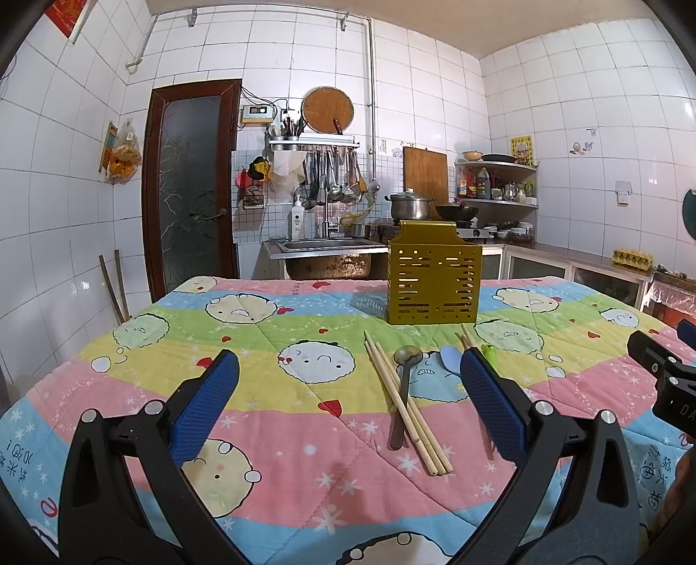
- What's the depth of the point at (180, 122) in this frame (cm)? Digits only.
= 128.6
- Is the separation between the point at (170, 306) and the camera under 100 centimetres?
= Yep.
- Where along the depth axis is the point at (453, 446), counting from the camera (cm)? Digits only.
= 17.5
